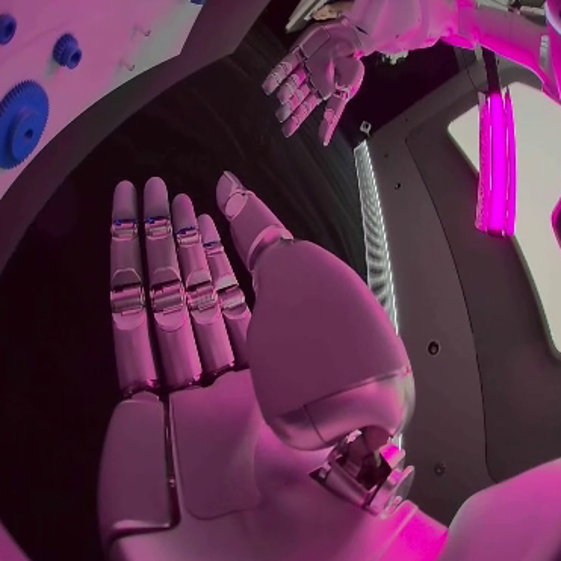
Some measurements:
### If I'm looking through this camera, how far away is pixel 401,218? Answer in meters.
1.69 m.

### camera-to-pixel 427,256 minus camera-to-pixel 145,79? Answer in meters.
1.15 m.

### What depth would a depth sensor at the camera report for pixel 392,221? Answer in meters.
1.76 m.

### Which is closer to the camera if you compare pixel 192,52 and pixel 419,162?
Pixel 192,52.

### Range to pixel 415,126? Answer in meters.
2.00 m.

### Say how far pixel 415,126 is from pixel 401,218. Answer in meters.
1.32 m.

### Measure how far pixel 145,79 and pixel 427,256 are from each other. Answer in meters.
1.81 m.

### Judging from the image, how far is pixel 192,52 from pixel 392,221? Answer in meters.
1.94 m.

